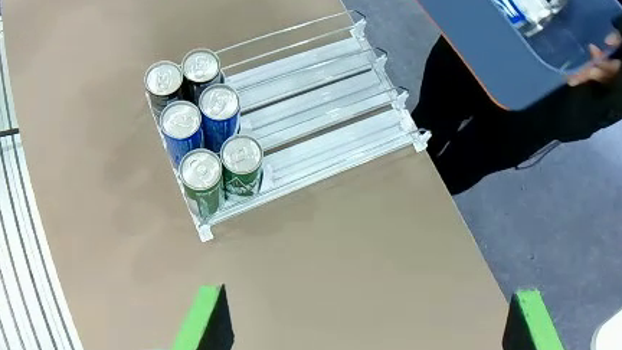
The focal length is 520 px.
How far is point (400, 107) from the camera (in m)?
0.843
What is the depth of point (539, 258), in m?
1.809
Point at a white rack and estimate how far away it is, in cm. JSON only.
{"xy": [323, 107], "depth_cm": 81.5}
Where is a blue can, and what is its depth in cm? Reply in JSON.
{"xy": [182, 121], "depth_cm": 61.4}
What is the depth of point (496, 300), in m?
0.759
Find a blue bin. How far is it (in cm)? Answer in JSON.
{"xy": [519, 71], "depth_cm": 57.8}
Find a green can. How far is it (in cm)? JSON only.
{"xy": [242, 154], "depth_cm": 61.7}
